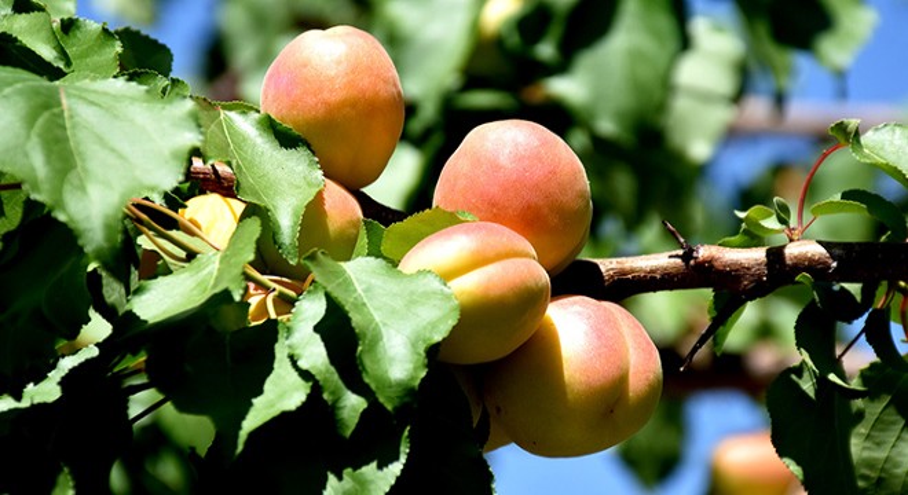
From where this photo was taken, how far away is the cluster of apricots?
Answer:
I'd estimate 53.0 centimetres.
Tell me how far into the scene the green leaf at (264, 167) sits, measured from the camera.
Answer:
It's roughly 54.8 centimetres from the lens.
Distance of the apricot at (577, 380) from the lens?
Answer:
It's roughly 55.6 centimetres from the lens.
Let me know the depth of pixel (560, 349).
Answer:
It's about 55.8 centimetres away.
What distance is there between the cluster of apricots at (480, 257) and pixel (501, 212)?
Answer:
approx 4.4 centimetres
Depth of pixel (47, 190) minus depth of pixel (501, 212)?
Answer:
Just about -9.8 centimetres.
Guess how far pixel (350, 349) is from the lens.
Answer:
51.1 centimetres, roughly.
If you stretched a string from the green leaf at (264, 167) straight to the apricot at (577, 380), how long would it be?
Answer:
About 10.1 centimetres apart.
